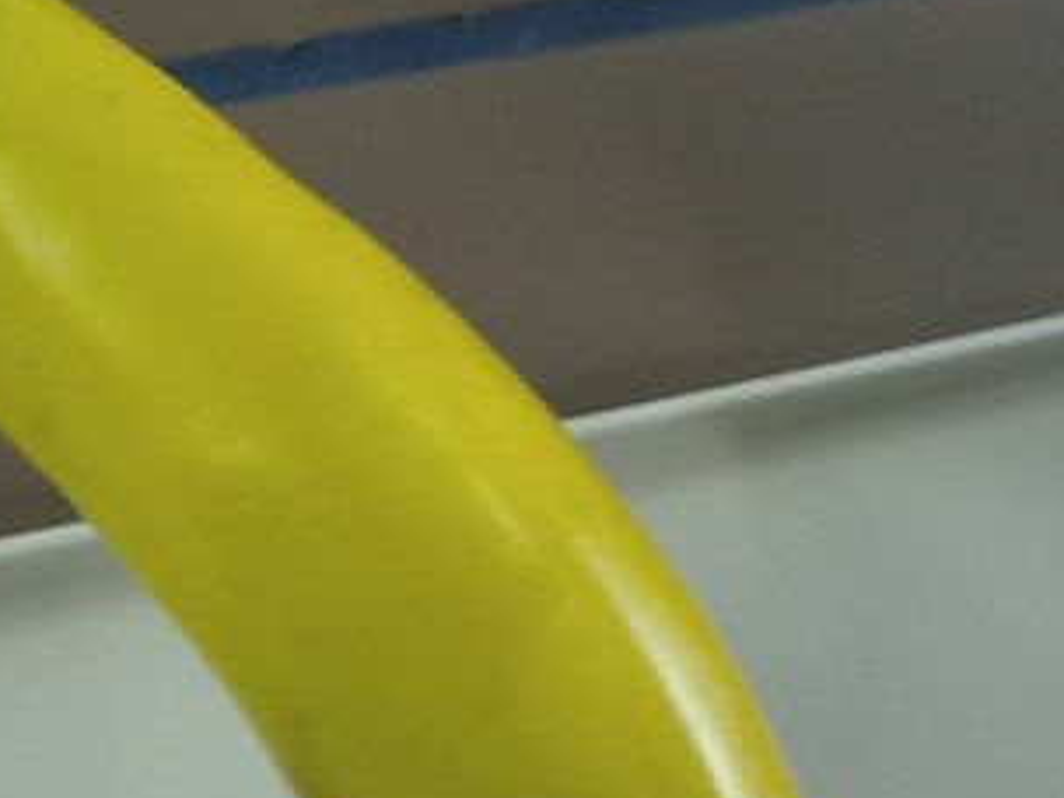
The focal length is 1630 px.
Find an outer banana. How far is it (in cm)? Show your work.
Location: (505, 715)
Opposite edges: (177, 618), (515, 380)
Apparent size = √((515 − 177)² + (618 − 380)²) = 413 px
True size ≈ 3.7 cm
Depth = focal length × true size / apparent size = 1630 × 3.7 / 413 = 14.6 cm
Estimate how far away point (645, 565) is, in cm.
14.5
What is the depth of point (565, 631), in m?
0.136
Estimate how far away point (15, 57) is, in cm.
16.0
